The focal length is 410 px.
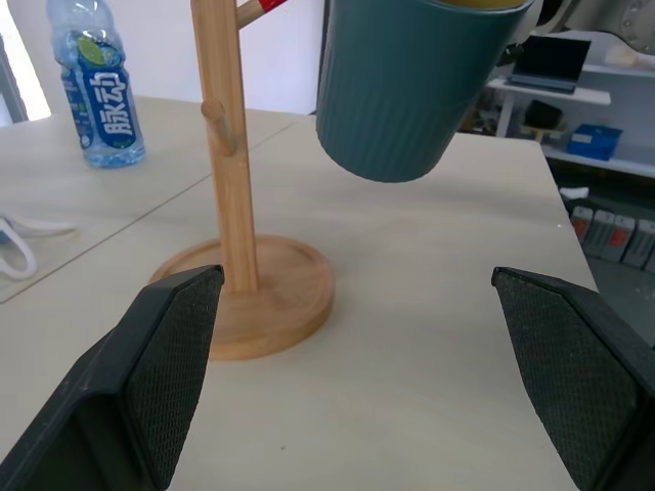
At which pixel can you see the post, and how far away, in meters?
(227, 152), 0.232 meters

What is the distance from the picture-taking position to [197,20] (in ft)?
0.65

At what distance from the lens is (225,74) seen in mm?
211

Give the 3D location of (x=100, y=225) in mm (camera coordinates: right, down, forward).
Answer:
(-206, -19, 369)

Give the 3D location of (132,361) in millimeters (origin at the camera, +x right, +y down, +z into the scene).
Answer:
(-29, 17, 60)

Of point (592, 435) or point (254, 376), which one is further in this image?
point (254, 376)

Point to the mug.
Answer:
(410, 82)

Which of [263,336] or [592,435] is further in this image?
[263,336]

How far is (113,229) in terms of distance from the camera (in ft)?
1.20

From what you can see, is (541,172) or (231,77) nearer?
(231,77)

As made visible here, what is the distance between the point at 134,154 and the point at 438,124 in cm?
43.3

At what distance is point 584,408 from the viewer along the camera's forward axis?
68 mm

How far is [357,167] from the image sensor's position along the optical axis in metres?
0.22

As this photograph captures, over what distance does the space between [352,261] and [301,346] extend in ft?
0.34

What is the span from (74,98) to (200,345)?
19.59 inches

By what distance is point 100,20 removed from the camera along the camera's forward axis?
1.444ft

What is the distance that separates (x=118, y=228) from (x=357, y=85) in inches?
11.00

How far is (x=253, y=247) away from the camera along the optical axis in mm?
271

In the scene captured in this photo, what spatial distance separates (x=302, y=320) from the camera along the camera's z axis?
25.2 cm
